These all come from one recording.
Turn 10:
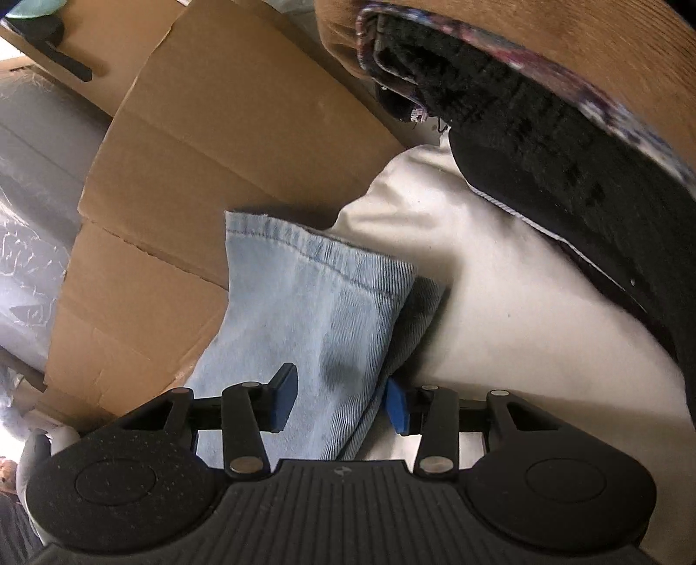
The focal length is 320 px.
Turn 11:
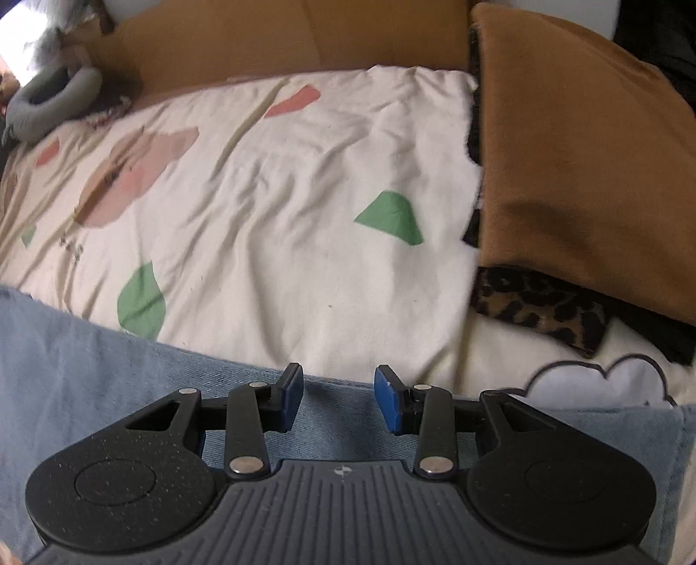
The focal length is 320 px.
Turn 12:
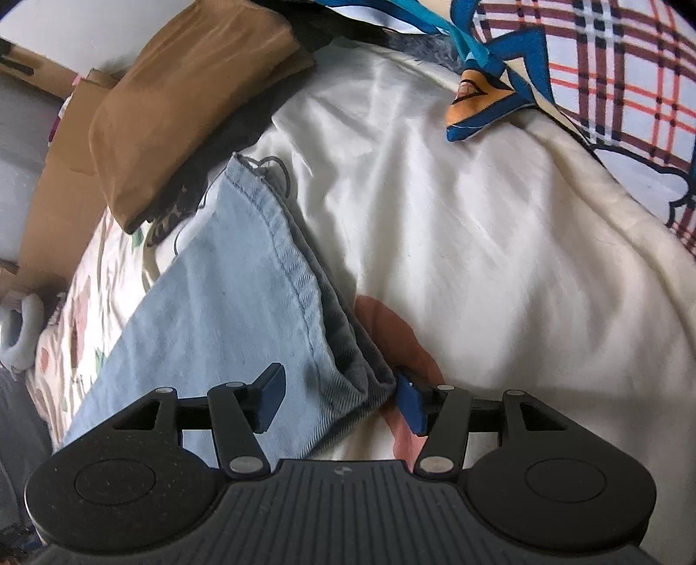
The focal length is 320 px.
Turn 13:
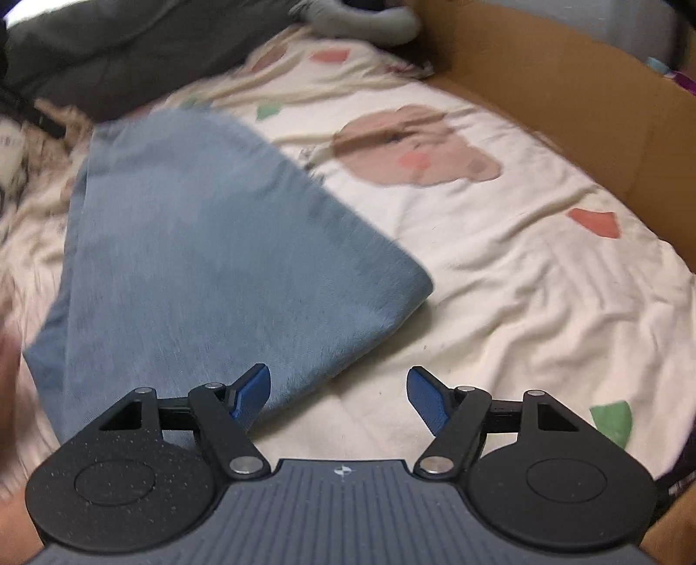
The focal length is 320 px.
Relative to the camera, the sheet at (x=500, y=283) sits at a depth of 9 inches.
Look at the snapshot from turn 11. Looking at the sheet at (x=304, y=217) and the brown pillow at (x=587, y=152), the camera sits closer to the brown pillow.
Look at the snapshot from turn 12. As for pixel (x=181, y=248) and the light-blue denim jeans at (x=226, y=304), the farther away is pixel (x=181, y=248).
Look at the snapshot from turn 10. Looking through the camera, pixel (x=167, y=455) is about 2 inches away.
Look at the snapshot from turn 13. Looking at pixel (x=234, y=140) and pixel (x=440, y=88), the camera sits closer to pixel (x=234, y=140).
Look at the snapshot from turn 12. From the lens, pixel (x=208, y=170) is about 11 inches away.
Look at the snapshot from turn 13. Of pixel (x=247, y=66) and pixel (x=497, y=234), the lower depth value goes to pixel (x=497, y=234).
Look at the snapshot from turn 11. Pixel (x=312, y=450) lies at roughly 6 inches from the camera.
